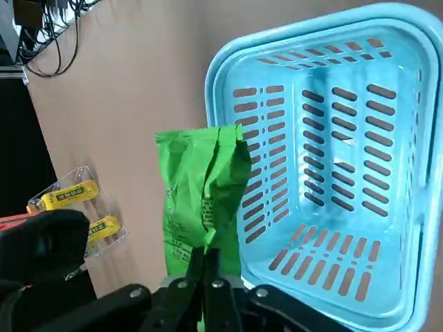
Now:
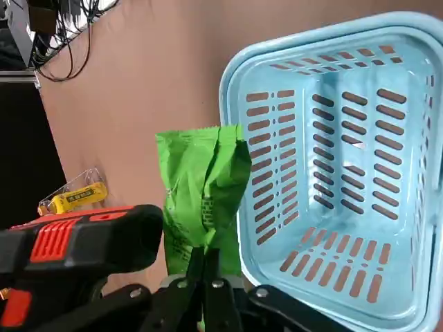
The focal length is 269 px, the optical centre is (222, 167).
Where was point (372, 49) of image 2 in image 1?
[360, 43]
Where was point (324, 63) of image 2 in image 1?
[313, 58]
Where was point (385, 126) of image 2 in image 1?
[375, 122]
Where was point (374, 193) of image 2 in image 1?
[364, 190]
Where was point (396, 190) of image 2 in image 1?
[386, 187]
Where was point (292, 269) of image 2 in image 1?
[281, 267]
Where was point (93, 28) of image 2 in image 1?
[80, 22]
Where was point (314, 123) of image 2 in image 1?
[304, 119]
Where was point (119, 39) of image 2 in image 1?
[107, 33]
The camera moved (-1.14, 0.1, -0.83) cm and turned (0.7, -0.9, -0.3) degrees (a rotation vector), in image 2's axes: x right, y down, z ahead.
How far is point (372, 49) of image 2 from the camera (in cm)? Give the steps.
Match in image 1: (360, 43)
Lens distortion: small
Corrected for the turn = (360, 43) rotated by (-0.7, 0.9, 0.3) degrees = (365, 47)
Disparity in x = 365 - 372 = -7 px, too small to triangulate
Estimated depth ~ 25.5 cm
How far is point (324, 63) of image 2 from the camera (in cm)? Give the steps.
Match in image 1: (313, 58)
Lens distortion: small
Corrected for the turn = (313, 58) rotated by (-0.7, 0.9, 0.3) degrees = (318, 62)
Disparity in x = 318 - 324 = -6 px, too small to triangulate
Estimated depth ~ 32.3 cm
